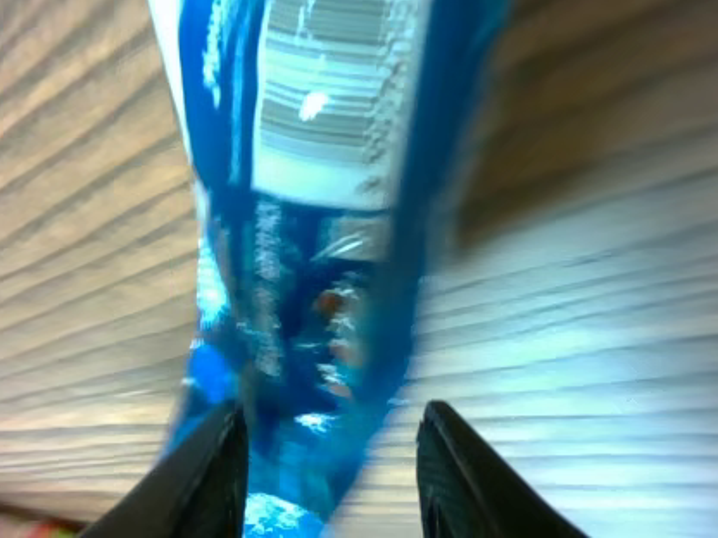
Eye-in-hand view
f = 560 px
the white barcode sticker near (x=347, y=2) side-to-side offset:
Right: 0.3 centimeters
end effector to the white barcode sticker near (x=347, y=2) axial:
1.6 centimeters
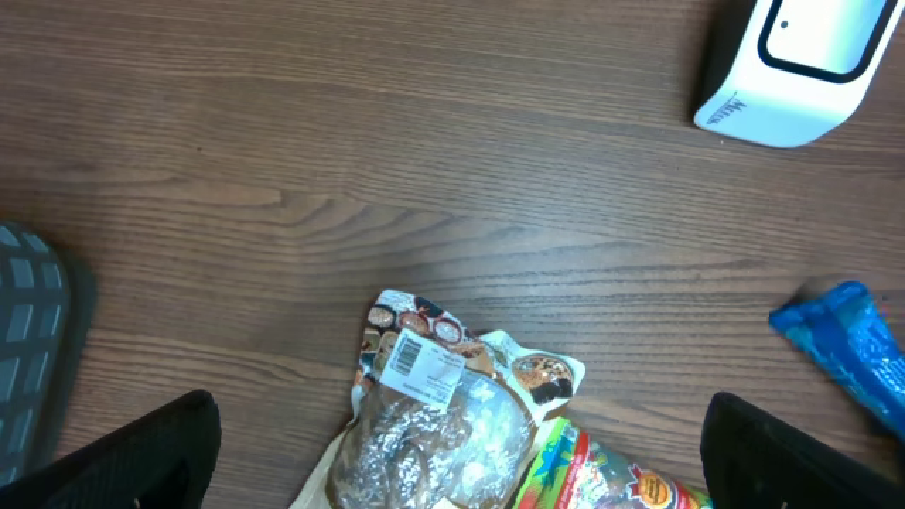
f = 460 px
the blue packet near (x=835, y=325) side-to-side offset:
Right: 27.2 centimeters
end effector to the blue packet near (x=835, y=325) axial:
19.9 centimeters
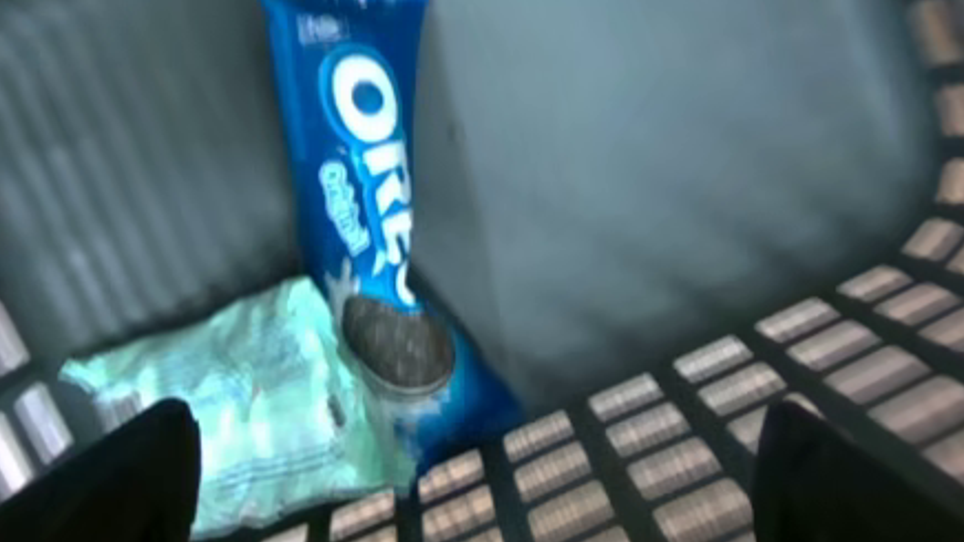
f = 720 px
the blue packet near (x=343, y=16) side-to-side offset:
Left: 4.2 centimeters
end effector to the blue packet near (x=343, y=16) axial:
17.7 centimeters
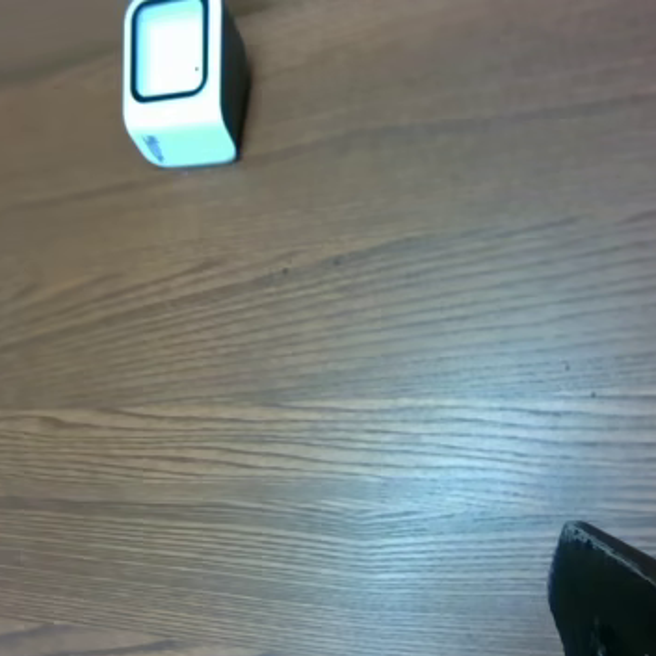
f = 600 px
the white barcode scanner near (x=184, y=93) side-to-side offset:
Left: 6.0 centimeters
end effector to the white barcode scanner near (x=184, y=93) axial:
44.0 centimeters
